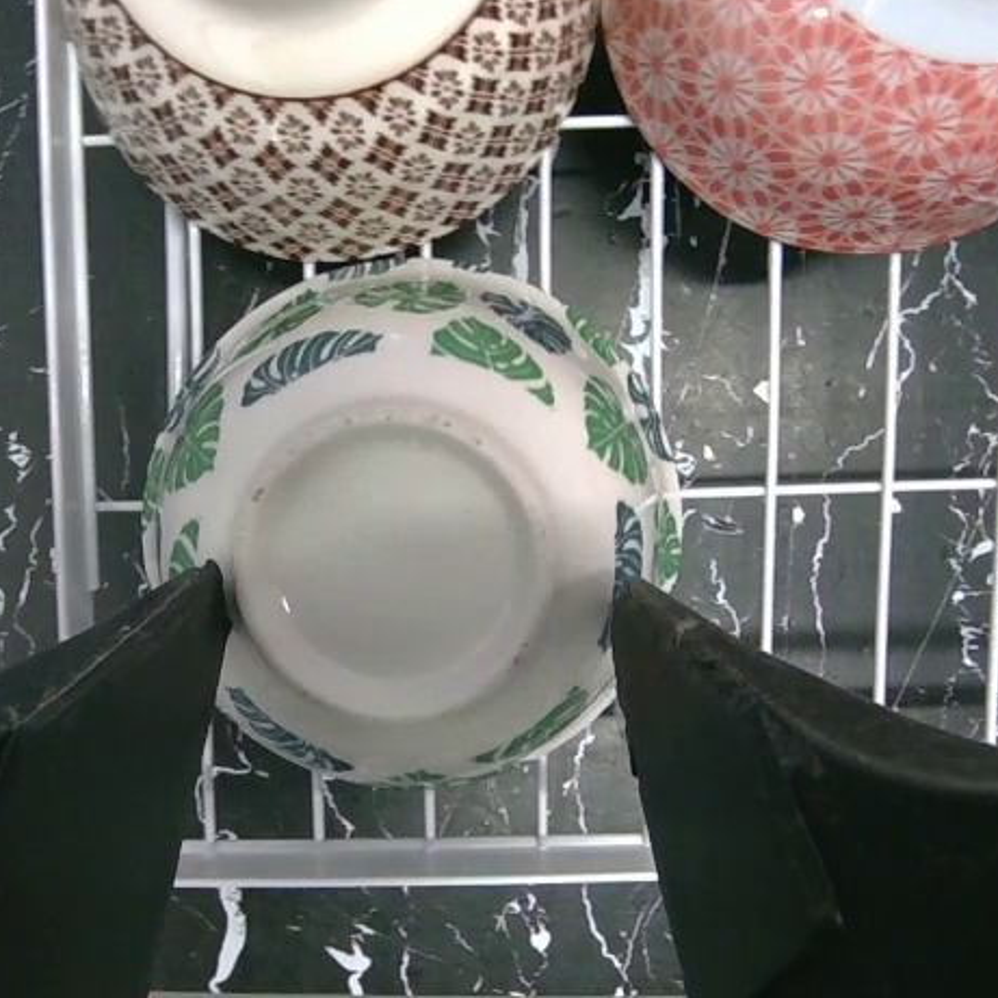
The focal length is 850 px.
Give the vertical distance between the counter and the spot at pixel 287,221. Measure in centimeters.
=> 6.6 cm.
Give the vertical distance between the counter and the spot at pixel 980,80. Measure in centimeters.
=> 8.9 cm.
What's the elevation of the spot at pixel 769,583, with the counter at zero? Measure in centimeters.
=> 0.0 cm.
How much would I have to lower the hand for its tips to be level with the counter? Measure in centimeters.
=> 9.4 cm.
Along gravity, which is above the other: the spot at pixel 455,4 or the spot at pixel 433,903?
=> The spot at pixel 455,4.
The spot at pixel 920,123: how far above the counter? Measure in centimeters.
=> 8.3 cm.
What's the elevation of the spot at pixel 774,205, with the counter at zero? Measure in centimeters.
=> 5.7 cm.
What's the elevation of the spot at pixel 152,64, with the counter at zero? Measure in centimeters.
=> 9.0 cm.
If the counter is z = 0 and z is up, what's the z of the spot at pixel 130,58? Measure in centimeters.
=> 8.8 cm.
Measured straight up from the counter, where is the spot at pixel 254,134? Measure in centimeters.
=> 8.7 cm.
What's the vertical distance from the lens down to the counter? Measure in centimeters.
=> 24.0 cm.
